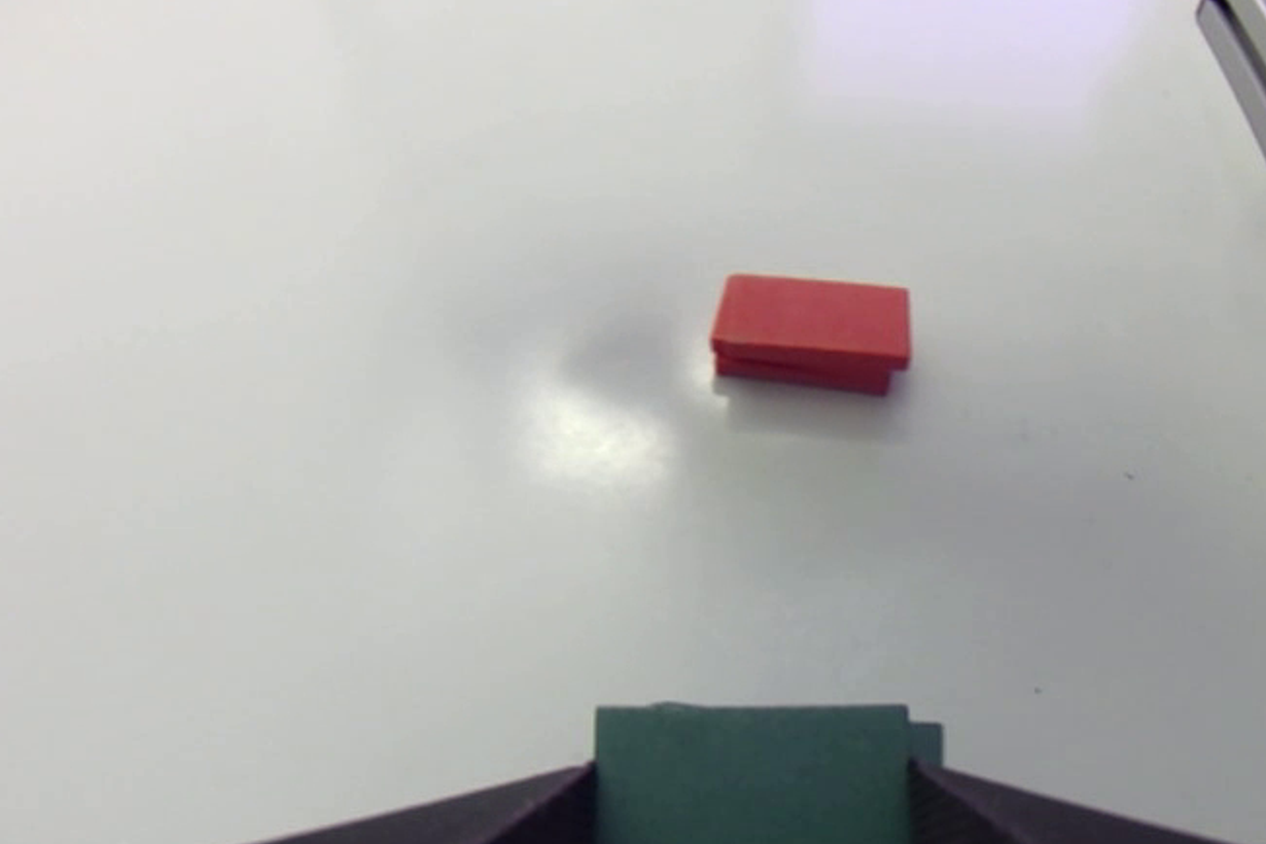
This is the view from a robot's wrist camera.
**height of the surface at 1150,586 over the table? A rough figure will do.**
0 inches.

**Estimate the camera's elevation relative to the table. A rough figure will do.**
7 inches.

